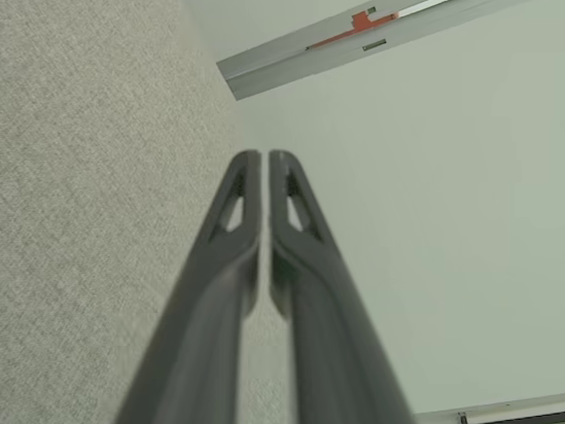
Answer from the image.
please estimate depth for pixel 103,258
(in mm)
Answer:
232 millimetres
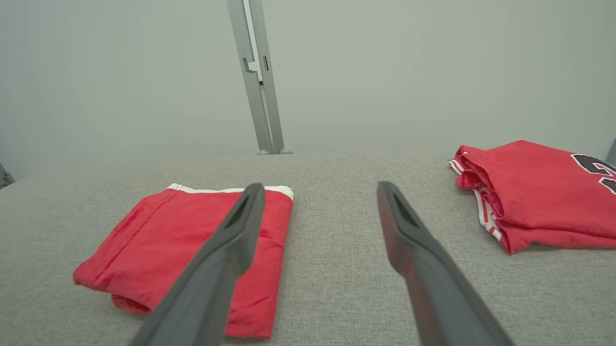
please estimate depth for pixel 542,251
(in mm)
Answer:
254 millimetres
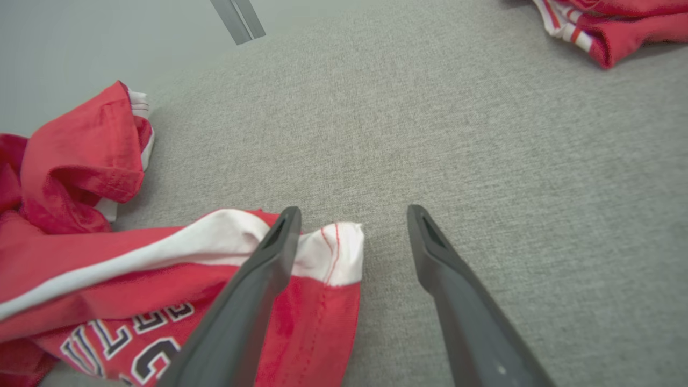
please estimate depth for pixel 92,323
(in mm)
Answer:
101 millimetres
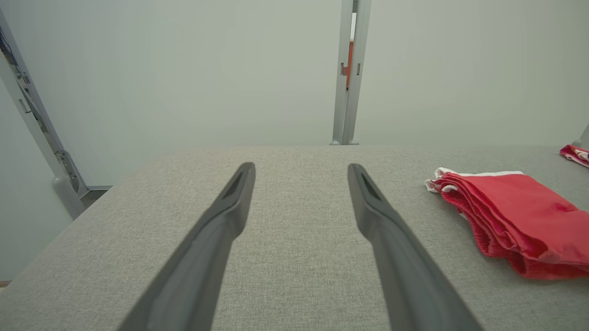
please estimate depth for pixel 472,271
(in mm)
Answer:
215 millimetres
